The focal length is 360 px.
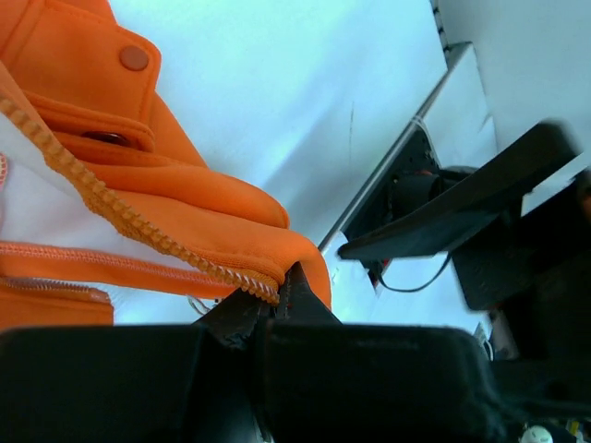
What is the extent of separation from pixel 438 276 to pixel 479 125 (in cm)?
27.2

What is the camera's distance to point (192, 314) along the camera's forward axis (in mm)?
304

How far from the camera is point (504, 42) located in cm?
54.2

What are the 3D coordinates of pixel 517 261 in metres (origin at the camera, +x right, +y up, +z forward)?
(0.114, -0.019, 0.184)

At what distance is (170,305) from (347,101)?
279 mm

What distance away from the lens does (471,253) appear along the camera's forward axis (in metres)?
0.214

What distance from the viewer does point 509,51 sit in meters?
0.547

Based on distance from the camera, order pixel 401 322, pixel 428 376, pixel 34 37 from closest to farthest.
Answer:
pixel 428 376
pixel 34 37
pixel 401 322

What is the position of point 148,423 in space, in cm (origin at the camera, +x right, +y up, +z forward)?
(-1.3, -1.7, 3.1)

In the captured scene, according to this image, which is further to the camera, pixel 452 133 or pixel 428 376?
pixel 452 133

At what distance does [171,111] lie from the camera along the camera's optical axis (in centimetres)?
27.0

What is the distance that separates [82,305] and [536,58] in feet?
2.136

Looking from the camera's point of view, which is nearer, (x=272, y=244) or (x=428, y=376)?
(x=428, y=376)

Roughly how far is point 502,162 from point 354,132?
25.8 cm

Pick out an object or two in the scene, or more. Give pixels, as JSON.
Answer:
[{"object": "toothed zipper tape", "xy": [120, 217]}]

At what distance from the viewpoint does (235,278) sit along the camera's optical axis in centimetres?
10.5

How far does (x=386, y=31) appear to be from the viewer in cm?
43.0

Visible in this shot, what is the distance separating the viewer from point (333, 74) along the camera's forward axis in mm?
380
